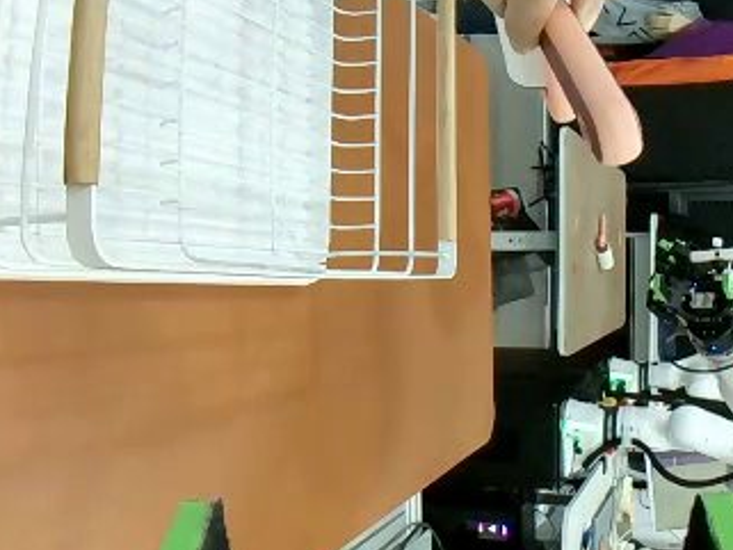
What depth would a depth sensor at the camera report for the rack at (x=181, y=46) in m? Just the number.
0.554
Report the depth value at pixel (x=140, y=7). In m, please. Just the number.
0.525
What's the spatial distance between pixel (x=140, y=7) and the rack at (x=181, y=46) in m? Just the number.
0.043
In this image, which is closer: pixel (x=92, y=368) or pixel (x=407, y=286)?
pixel (x=92, y=368)
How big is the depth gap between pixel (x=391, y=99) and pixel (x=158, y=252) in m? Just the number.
0.351
